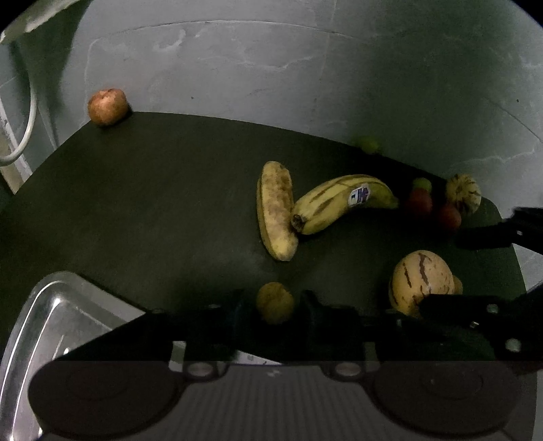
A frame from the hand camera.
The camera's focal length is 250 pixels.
> Which sits closer to the frame's left border: the striped pale melon or the apple?
The apple.
> Turn the picture a quarter turn counterclockwise: would the small brown-yellow round fruit seen at (275, 302) be above or below the striped pale melon?
Below.
> If the apple and the small brown-yellow round fruit seen at (275, 302) were each laid flat in a case, which would need the shorter case, the small brown-yellow round fruit seen at (275, 302) or the apple?
The small brown-yellow round fruit.
> Suppose a sound pulse were emitted from the camera. Which would it hit sooner, the striped pale melon or the apple?
The striped pale melon.
> Sweeping your gaze up the frame from its lower edge, which would you notice first, the striped pale melon or the apple?
The striped pale melon.
> Suppose a haze effect is added that grows stronger toward the top of the picture; which of the apple or the striped pale melon looks hazier?
The apple.
